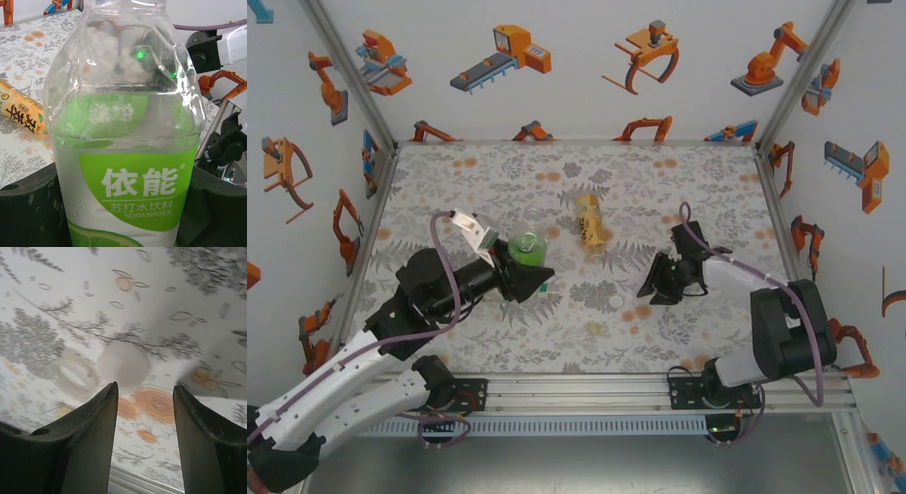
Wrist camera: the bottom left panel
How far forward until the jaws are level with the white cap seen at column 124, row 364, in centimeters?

about 1.7 centimeters

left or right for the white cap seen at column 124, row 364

left

